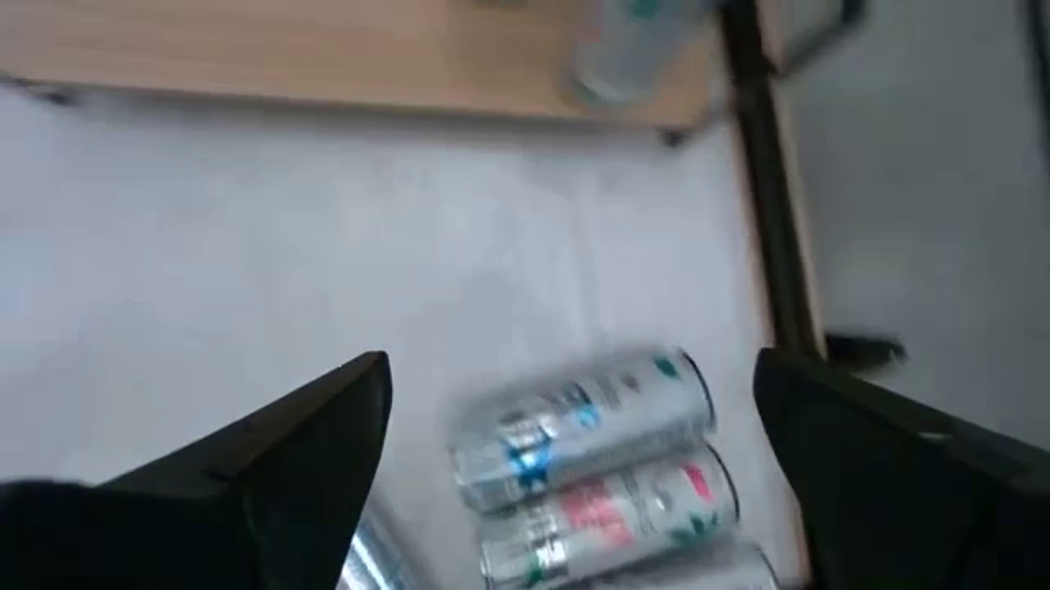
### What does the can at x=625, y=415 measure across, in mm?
About 58 mm across.

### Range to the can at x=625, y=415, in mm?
It's about 313 mm away.

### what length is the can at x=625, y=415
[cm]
It's about 15.7 cm long.

